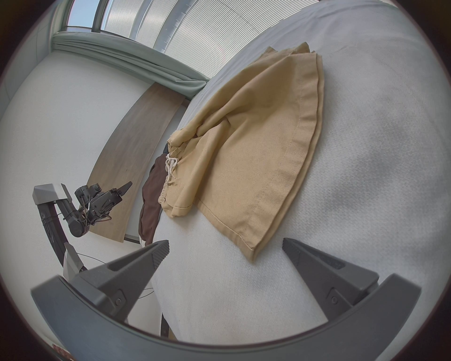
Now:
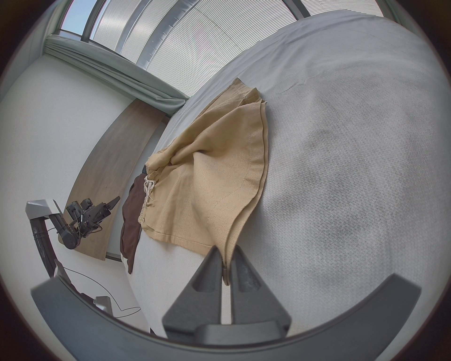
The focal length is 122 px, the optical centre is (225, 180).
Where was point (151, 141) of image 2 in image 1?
[172, 124]
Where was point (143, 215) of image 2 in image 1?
[164, 195]
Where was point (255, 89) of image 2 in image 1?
[305, 43]
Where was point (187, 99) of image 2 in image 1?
[208, 80]
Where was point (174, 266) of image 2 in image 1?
[201, 254]
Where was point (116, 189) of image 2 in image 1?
[137, 171]
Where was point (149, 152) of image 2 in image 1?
[171, 132]
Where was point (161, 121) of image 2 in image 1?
[181, 104]
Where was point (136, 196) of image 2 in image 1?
[156, 176]
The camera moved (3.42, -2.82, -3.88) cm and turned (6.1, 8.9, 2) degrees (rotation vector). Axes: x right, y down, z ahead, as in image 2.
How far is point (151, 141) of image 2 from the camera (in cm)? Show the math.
In image 1: (172, 124)
Lens distortion: too large to triangulate
Depth ≈ 105.3 cm
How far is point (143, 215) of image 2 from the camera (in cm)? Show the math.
In image 1: (164, 195)
Lens distortion: too large to triangulate
Depth ≈ 35.2 cm
